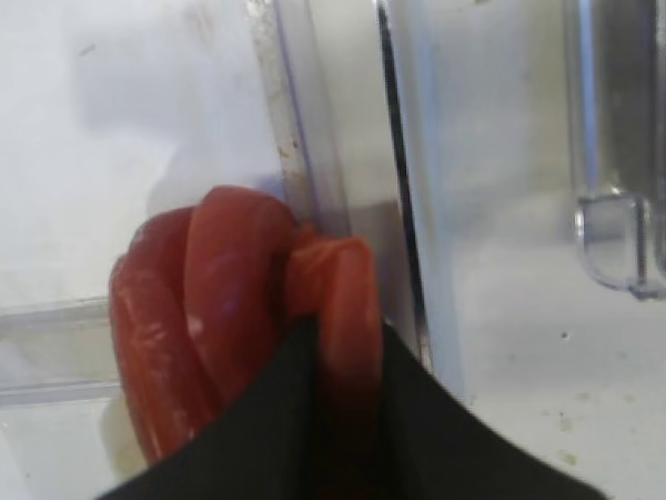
Depth-wise, which is further back, the point at [548, 32] or the point at [592, 308]? Reply in plain English.
From the camera's viewpoint, the farther of the point at [548, 32] and the point at [592, 308] is the point at [592, 308].

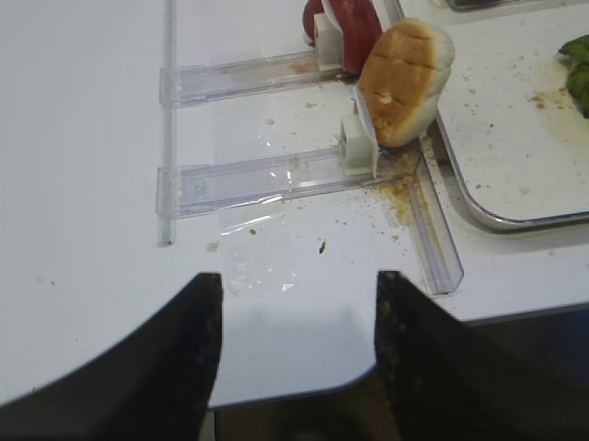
Depth-wise, which is further back, the point at [250, 369] or the point at [335, 128]? Reply in plain English.
From the camera's viewpoint, the farther of the point at [250, 369] and the point at [335, 128] is the point at [335, 128].

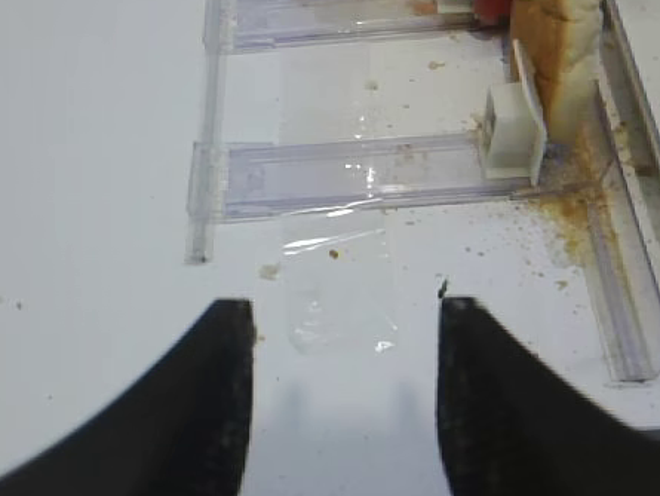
Depth-wise, which is further back, the point at [129, 31] or the point at [49, 269]? Reply in plain English.
From the camera's viewpoint, the farther of the point at [129, 31] and the point at [49, 269] is the point at [129, 31].

